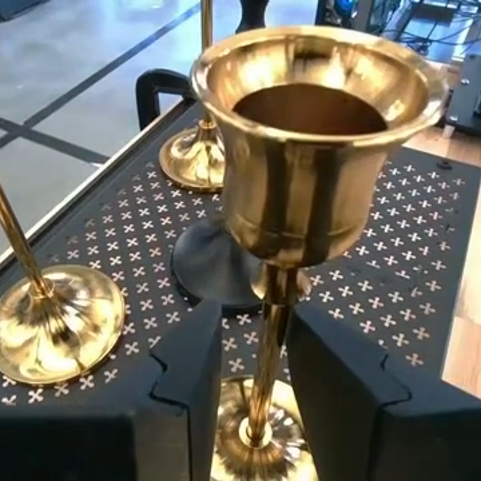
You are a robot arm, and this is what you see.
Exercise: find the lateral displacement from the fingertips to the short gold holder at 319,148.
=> 6 mm to the right
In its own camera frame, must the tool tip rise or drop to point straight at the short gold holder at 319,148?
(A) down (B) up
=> B
